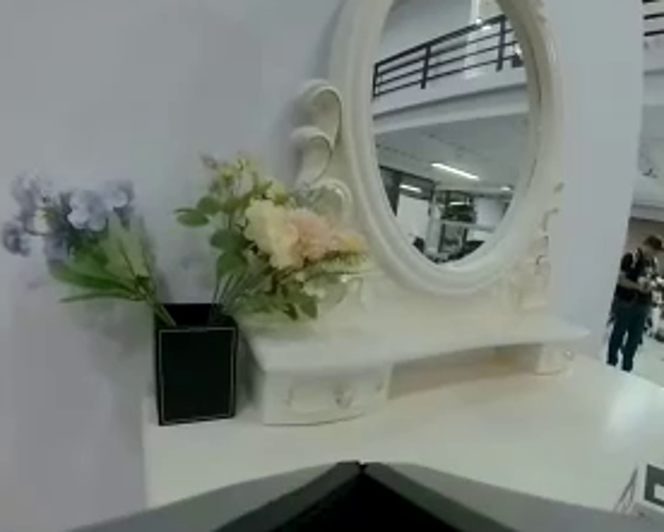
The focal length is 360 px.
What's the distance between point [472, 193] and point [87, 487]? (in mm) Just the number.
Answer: 880
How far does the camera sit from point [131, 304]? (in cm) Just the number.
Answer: 47.1
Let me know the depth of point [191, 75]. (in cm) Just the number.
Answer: 44.6
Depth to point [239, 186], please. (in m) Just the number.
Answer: 0.431
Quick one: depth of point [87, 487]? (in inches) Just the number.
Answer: 18.2
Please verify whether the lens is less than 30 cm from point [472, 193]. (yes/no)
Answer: no
